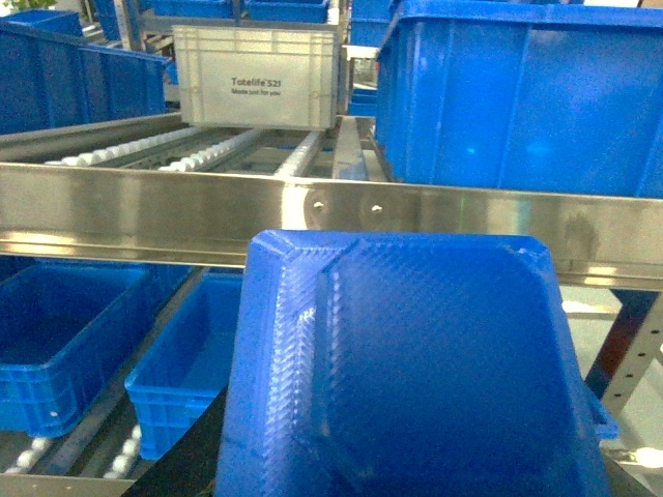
d(pixel <530, 188>, the grey crate seen at <257, 78>): 779mm
point-to-point distance pixel <77, 428>–pixel <80, 64>: 692mm
the grey crate seen at <257, 78> vs pixel <77, 428> farther: the grey crate seen at <257, 78>
camera-to-pixel <276, 85> distance: 992mm
pixel <268, 52> camera distance: 963mm
pixel <251, 57> depth: 968mm
3D dist pixel <251, 57> to pixel <578, 207>: 831mm
Euclidean pixel <268, 52>–pixel <276, 85>: 73mm
